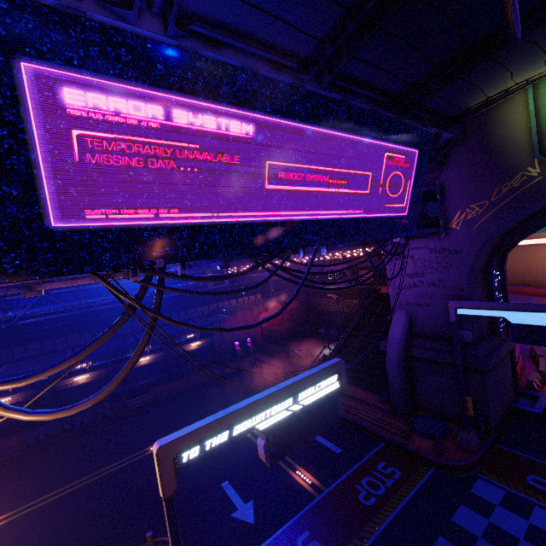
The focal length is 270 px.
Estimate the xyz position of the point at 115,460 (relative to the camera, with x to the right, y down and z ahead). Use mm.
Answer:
(-9594, 11414, 16641)

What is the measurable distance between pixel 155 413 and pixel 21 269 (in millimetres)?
20852

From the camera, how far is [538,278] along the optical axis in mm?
39750

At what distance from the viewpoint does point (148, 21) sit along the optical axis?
5.23 m

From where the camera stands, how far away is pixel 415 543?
970cm

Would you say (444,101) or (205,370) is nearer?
(444,101)

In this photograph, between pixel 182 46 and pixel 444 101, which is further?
pixel 444 101

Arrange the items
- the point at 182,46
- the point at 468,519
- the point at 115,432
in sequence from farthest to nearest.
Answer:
the point at 115,432 → the point at 468,519 → the point at 182,46

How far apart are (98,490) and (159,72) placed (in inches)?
755

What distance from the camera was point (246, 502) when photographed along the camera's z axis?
12.4 meters

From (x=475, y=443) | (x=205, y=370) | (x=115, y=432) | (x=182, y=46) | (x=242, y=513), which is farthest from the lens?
(x=205, y=370)

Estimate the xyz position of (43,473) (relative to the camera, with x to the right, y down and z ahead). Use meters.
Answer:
(-13.77, 12.02, 16.41)

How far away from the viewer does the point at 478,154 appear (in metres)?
13.3

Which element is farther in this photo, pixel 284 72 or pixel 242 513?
pixel 242 513

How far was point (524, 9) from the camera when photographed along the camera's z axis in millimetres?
6711

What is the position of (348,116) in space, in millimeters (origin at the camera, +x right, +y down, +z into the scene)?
(2327, -4825, 8414)

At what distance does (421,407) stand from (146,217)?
1901 cm

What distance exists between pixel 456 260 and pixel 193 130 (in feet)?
48.5

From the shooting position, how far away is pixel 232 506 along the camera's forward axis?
483 inches

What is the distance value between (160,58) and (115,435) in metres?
22.9

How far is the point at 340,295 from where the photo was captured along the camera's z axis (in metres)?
33.0

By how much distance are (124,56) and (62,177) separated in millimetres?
2458

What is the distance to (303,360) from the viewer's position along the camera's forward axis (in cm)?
2783
